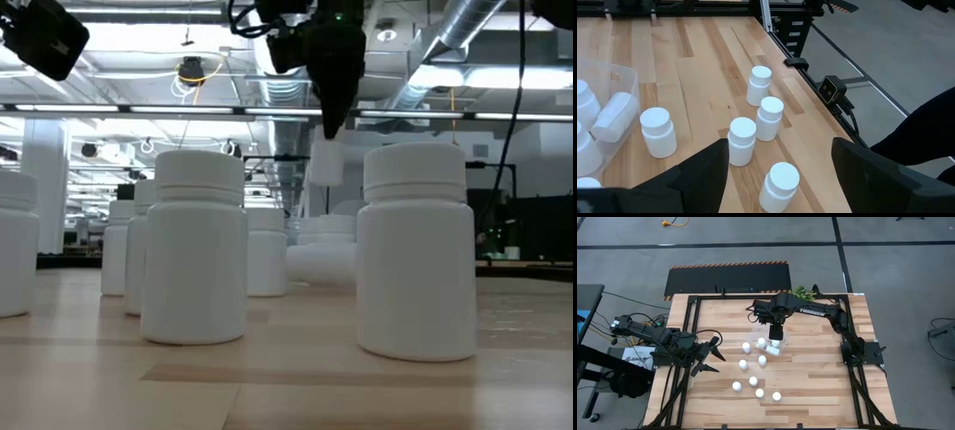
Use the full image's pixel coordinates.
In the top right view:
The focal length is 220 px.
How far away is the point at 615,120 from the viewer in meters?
0.300

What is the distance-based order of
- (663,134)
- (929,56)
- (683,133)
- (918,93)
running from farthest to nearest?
(929,56), (918,93), (683,133), (663,134)

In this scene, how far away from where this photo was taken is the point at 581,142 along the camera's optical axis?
0.812ft

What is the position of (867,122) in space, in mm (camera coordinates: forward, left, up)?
(1763, -815, -134)

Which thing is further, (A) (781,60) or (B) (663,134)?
(A) (781,60)

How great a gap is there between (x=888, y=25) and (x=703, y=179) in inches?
163.60

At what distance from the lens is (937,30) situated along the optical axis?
371.2 centimetres

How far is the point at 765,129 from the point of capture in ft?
1.146

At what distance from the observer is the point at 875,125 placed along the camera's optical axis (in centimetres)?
176.0

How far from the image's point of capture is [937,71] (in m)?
2.619

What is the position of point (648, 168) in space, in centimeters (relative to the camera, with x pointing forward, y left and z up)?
(30.1, 16.5, -8.7)

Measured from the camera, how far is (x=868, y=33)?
3.089 meters

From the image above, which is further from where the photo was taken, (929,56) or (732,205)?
(929,56)

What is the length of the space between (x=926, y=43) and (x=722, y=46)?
12.106 feet

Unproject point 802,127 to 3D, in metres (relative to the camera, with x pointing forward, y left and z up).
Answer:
(0.408, -0.068, -0.040)

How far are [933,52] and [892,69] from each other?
108.9 centimetres

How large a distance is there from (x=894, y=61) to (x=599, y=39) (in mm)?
2904

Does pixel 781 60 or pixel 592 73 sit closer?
pixel 592 73

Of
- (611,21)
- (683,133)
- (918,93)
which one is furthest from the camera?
(918,93)

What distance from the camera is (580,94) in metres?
0.280

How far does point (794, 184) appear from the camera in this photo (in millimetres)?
247

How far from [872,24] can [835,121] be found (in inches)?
139.46

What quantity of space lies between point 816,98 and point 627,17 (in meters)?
0.553
